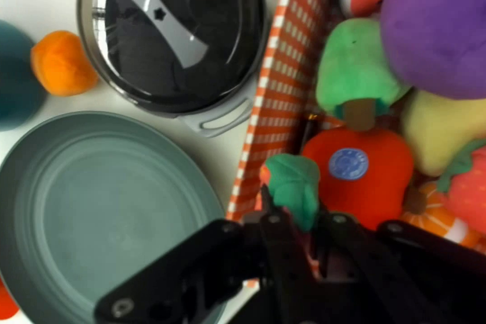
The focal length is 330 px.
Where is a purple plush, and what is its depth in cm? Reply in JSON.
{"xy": [447, 36], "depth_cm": 14.2}
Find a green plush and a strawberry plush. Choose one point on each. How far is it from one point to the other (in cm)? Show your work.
Green plush: pixel (294, 173), depth ≈ 15.1 cm
Strawberry plush: pixel (474, 182), depth ≈ 17.8 cm
Difference across the image ≈ 10.2 cm
Depth difference = 17.8 - 15.1 = 2.7 cm
Total distance = √(difference across the image² + depth difference²) = √(10.2² + 2.7²) = 10.6 cm
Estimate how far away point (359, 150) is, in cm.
20.0
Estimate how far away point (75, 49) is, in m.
0.278
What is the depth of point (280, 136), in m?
0.230
